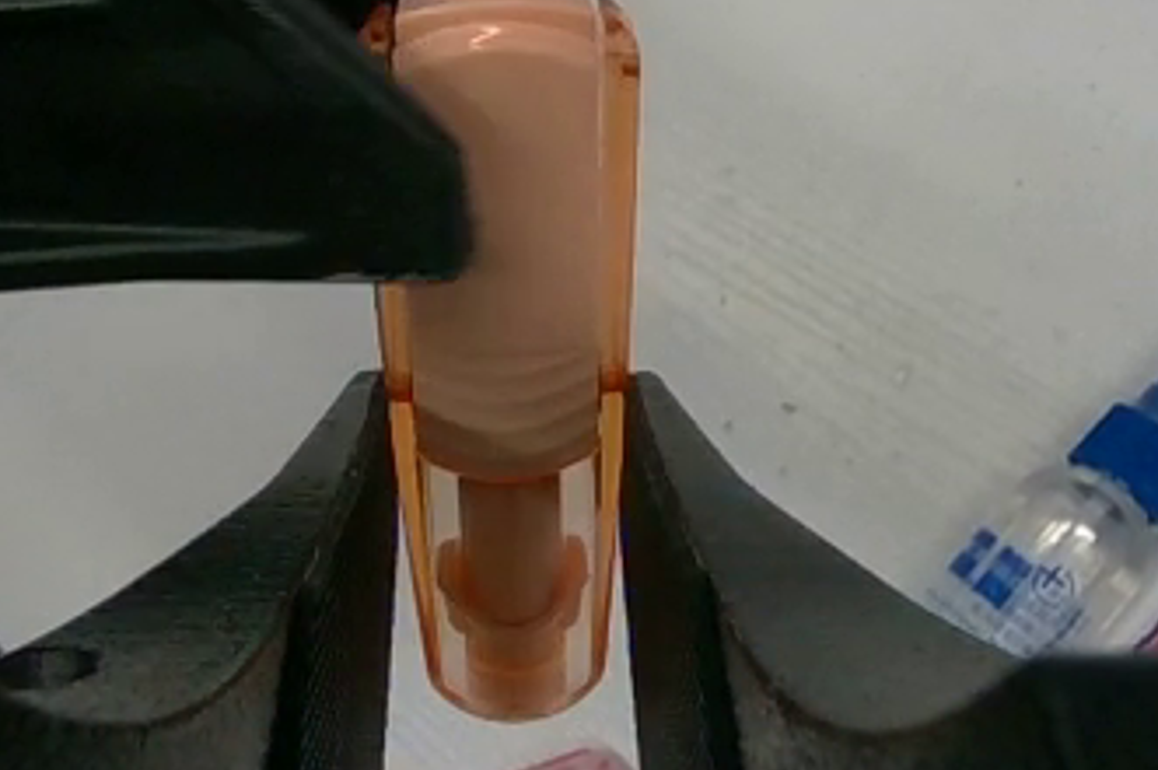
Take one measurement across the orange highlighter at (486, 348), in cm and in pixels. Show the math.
True size ≈ 2.4 cm
Opposite edges: (384, 352), (628, 343)
Size in the image = sqrt((628 - 384)^2 + (352 - 343)^2) = 244 px
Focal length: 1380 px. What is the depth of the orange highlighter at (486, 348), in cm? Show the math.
Depth = focal length * true size / size in the image = 1380 * 2.4 / 244 = 13.6 cm
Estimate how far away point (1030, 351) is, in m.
0.33
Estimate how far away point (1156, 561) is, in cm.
29.3
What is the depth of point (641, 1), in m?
0.40
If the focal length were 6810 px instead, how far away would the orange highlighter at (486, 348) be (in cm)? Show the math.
Depth = focal length * true size / size in the image = 6810 * 2.4 / 244 = 67.0 cm
